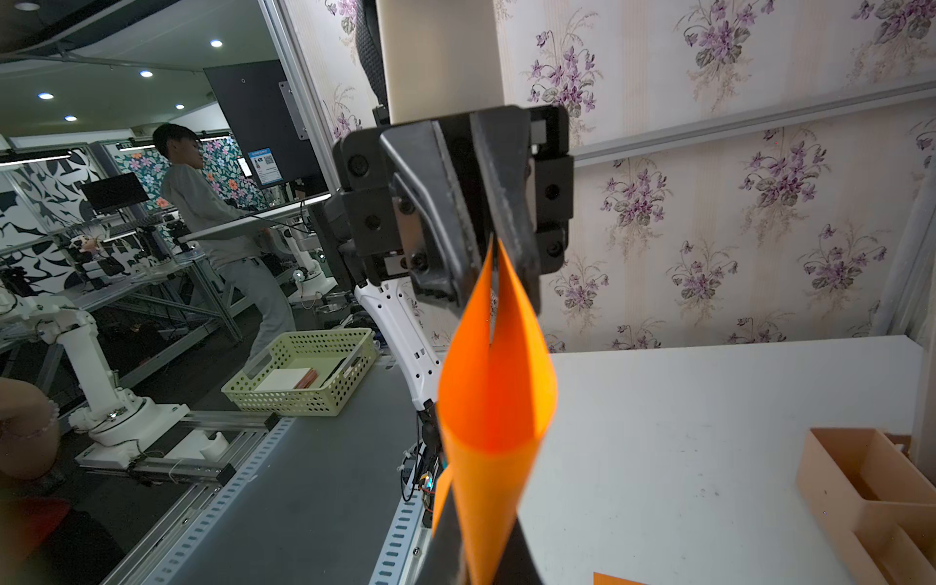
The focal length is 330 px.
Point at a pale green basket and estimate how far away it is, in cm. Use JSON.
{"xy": [329, 356], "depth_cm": 89.6}
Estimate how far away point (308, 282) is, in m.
1.305
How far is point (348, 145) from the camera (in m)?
0.144
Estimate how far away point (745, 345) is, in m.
0.643
